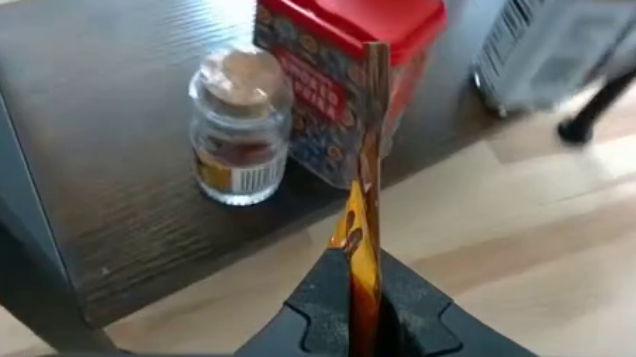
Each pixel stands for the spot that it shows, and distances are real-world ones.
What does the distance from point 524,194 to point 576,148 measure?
8.5cm

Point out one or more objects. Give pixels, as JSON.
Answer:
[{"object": "red tin", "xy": [335, 51]}, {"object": "small glass jar", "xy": [238, 139]}]

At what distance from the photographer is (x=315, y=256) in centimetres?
31.5

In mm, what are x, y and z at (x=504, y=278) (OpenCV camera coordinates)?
(132, 71, 325)

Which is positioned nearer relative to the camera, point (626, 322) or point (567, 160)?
point (626, 322)

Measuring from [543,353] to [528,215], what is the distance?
0.106m

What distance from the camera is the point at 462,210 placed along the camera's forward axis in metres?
0.354

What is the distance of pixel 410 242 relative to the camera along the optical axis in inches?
13.03

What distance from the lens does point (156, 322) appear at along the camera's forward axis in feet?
0.899

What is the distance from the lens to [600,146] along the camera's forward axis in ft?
1.364

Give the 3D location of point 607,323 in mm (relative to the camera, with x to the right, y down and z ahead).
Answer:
(199, 100, 314)

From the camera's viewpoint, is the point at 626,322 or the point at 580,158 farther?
the point at 580,158

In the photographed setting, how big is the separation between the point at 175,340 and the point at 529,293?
0.241 meters

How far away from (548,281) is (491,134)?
0.449 ft

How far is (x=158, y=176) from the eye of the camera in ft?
1.077

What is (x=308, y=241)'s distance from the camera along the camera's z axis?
1.052ft

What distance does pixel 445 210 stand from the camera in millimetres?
352

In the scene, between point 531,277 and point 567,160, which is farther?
point 567,160
